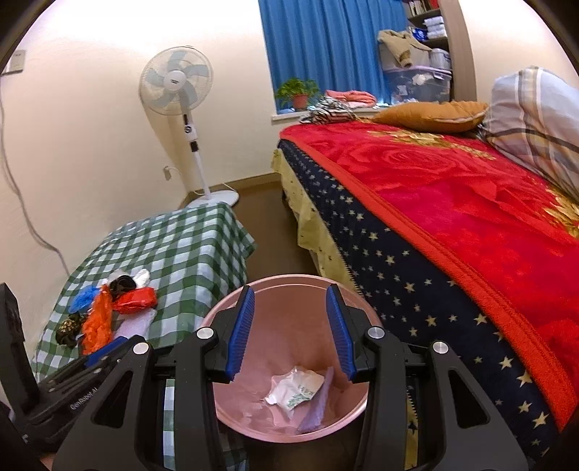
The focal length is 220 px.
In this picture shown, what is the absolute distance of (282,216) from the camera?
4.199ft

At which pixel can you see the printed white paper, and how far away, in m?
(295,389), 0.400 m

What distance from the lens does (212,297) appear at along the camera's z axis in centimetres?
35.2

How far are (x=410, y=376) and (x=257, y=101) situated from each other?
165.3 cm

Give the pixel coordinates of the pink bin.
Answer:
(231, 413)

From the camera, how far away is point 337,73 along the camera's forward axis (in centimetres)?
176.2

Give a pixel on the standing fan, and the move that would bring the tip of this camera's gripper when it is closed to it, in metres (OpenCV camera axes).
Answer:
[177,81], offset (-0.610, -0.889, 0.749)

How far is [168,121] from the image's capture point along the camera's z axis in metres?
1.275

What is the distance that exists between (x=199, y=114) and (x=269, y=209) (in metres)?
0.857

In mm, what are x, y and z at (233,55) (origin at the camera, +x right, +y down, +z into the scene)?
(-381, -1257, 1112)

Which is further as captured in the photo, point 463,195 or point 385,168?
point 385,168

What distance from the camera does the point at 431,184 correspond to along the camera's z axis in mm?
244

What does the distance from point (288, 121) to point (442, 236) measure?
1.566 m

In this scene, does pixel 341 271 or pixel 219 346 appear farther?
pixel 341 271

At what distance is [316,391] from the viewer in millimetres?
392

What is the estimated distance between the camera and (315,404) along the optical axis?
0.347 meters

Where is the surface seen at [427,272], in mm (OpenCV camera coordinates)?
(118, 30, 163)

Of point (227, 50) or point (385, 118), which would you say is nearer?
point (385, 118)

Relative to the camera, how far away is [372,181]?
291 mm

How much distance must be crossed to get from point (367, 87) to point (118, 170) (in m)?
2.365

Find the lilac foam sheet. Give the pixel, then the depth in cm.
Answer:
(318,405), 33.5 cm
